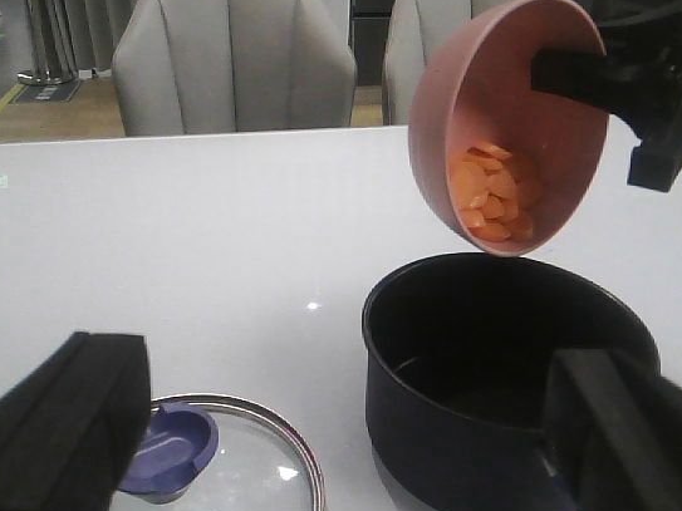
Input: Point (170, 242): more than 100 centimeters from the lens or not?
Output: no
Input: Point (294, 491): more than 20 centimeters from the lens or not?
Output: yes
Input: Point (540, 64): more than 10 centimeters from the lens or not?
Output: yes
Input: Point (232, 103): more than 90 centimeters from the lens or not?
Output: yes
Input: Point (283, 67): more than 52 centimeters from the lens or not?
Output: yes
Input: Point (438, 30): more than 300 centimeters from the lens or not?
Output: no
